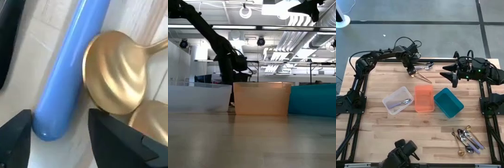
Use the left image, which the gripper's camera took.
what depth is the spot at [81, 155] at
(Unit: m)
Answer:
about 0.111 m
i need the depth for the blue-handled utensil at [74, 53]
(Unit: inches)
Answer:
about 3.8 in
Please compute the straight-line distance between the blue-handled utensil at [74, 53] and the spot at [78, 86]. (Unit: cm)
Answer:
about 1.5 cm
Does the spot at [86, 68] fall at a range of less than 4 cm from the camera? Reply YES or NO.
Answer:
NO
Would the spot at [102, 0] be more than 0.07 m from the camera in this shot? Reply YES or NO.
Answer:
YES
